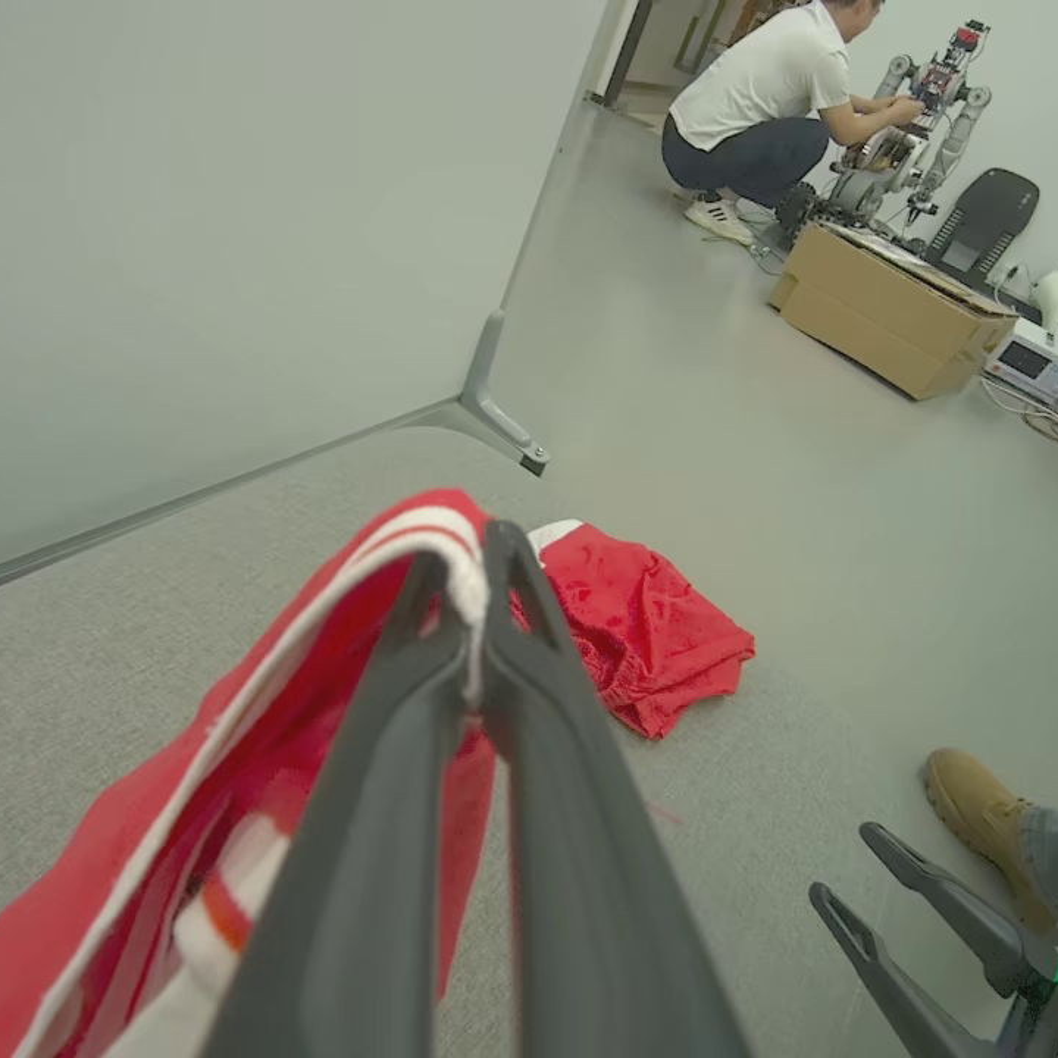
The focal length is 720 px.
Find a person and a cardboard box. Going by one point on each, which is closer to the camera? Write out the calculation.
Person: pixel (760, 103), depth ≈ 283.4 cm
Cardboard box: pixel (885, 307), depth ≈ 220.4 cm
Depths: 220.4 < 283.4
Answer: cardboard box
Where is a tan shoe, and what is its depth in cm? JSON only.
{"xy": [974, 801], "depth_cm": 88.3}
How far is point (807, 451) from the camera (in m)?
1.773
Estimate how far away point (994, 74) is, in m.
3.062
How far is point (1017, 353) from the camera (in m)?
2.512
